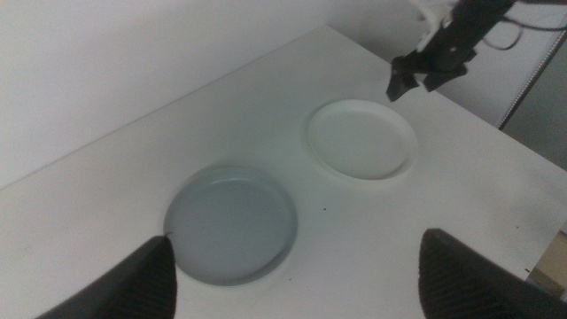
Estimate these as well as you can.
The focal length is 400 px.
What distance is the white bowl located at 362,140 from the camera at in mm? 697 millimeters.
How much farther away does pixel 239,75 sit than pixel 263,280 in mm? 295 millimeters.
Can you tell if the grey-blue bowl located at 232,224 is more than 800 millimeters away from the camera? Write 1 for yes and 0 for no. 0
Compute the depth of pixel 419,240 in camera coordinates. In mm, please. 585 millimeters.
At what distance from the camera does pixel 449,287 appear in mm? 100 millimeters.
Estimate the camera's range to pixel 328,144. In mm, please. 688 millimeters.
